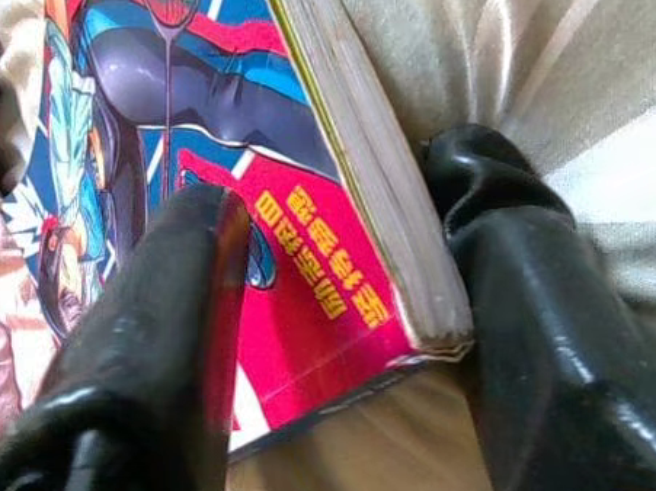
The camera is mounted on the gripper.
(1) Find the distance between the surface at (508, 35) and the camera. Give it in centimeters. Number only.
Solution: 8.5
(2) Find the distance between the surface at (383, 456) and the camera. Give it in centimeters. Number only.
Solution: 10.8
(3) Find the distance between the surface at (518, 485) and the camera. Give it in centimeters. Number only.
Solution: 6.4
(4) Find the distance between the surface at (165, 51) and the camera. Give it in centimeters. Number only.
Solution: 12.8
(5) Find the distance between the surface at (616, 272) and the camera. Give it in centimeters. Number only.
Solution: 7.5
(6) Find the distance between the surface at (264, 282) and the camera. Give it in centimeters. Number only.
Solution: 10.7
